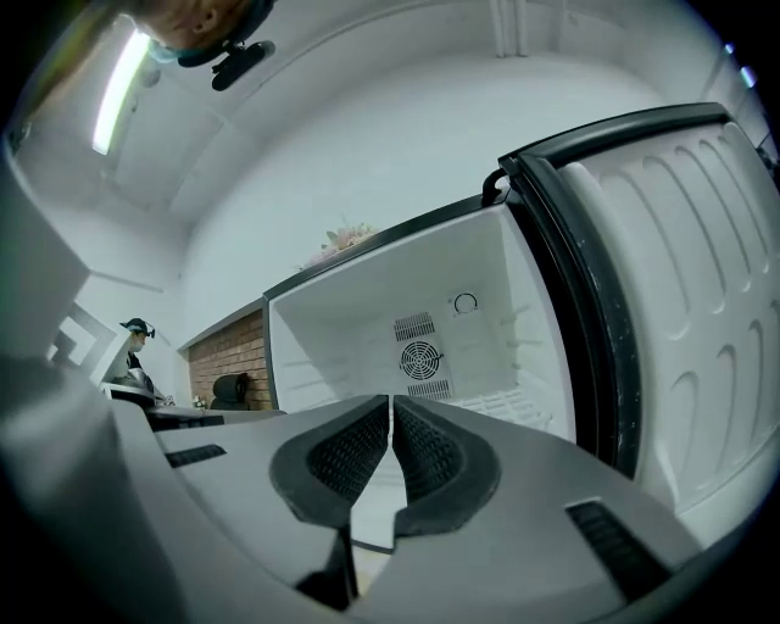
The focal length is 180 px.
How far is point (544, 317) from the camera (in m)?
0.150
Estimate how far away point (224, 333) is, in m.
1.126
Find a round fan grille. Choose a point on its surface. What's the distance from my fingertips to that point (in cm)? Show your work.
Where the fingertips would meet: pixel (380, 394), depth ≈ 10.7 cm
Round fan grille: pixel (421, 358), depth ≈ 39.5 cm
Ahead = object depth − fingertip depth = 39.5 − 10.7 = 28.8 cm
Right of the fingertips ≈ 7.0 cm
Down from the fingertips ≈ 5.9 cm
Total distance = √(ahead² + right² + down²) = √(28.8² + 7.0² + 5.9²) = 30.2 cm
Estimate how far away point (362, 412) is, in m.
0.082
